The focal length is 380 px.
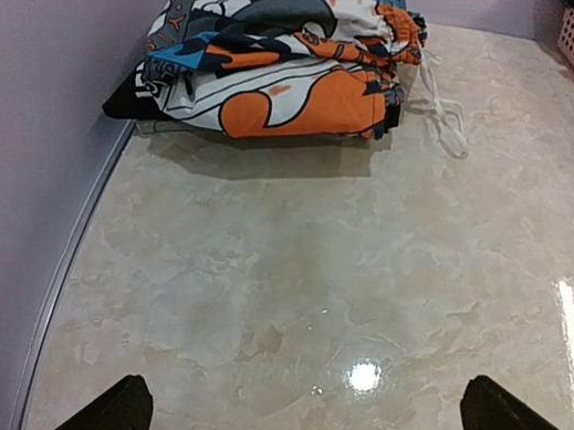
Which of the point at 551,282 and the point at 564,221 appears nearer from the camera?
the point at 551,282

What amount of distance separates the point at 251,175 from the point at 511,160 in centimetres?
25.2

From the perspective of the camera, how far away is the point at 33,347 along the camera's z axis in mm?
244

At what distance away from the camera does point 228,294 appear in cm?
26.5

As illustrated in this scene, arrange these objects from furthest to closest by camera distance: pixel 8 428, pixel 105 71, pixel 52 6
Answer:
pixel 105 71, pixel 52 6, pixel 8 428

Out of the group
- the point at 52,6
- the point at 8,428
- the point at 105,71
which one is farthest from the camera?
the point at 105,71

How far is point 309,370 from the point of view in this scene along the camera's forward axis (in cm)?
23.0

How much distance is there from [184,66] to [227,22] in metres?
0.060

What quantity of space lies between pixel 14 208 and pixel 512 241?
0.411m

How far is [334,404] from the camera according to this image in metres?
0.216

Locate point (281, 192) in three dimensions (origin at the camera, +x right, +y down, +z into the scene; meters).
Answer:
(-0.005, -0.019, 0.315)

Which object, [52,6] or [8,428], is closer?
[8,428]

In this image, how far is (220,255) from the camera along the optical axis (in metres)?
0.284

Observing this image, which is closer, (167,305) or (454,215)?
(167,305)

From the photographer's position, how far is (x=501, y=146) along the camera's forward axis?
13.15 inches

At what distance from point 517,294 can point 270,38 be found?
0.919 ft

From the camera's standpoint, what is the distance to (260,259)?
281mm

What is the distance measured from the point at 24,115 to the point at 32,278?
0.453 feet

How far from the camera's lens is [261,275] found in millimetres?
273

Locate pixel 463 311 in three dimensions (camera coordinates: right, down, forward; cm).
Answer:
(12.6, 7.0, 24.4)

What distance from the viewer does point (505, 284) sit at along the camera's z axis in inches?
9.89

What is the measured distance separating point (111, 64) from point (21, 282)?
0.907 ft

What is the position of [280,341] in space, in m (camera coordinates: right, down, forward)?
(-0.005, 0.084, 0.243)
